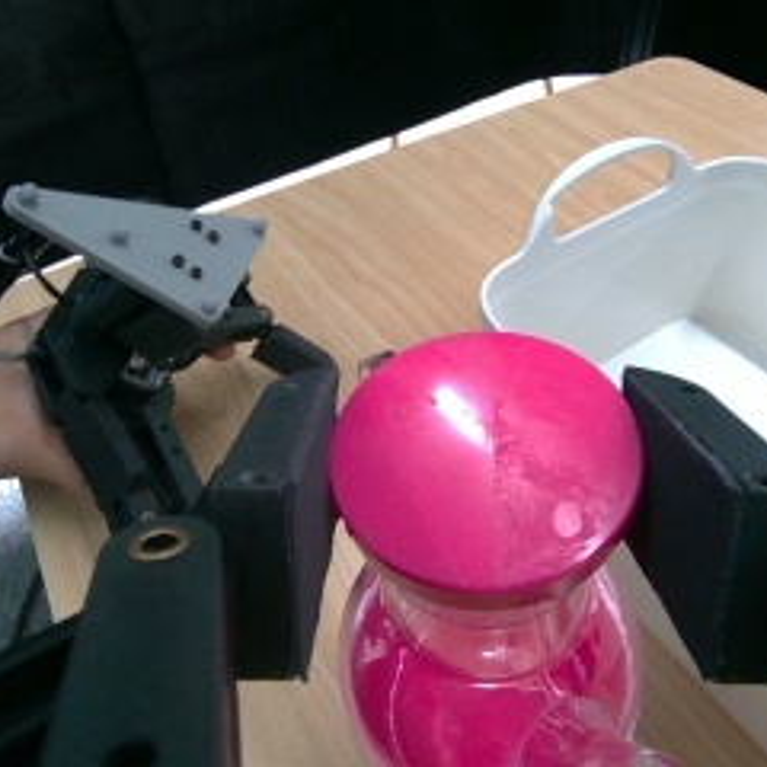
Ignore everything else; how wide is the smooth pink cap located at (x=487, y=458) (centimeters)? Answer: 3.6 cm
